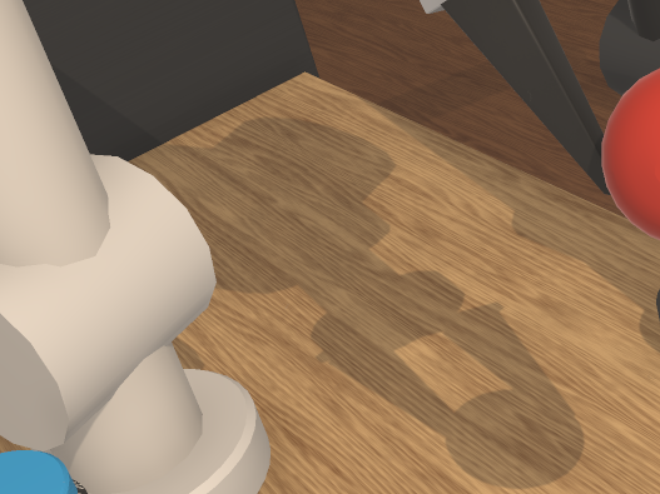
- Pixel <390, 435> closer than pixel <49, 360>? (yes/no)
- No.
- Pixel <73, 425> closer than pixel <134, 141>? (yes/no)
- Yes.
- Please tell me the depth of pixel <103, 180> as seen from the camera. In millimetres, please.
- 719 millimeters.
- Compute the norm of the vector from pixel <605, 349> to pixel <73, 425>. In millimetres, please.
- 303 millimeters.
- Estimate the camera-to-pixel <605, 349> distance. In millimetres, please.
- 785 millimeters.
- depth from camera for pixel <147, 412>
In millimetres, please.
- 730 millimeters.
